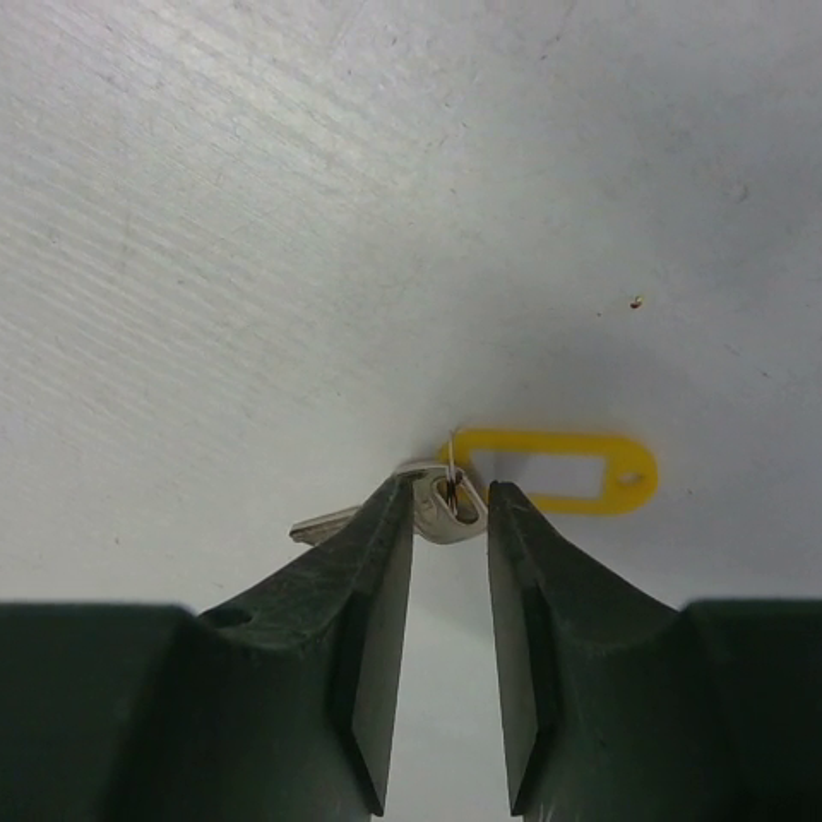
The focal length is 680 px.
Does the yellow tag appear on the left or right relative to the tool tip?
right
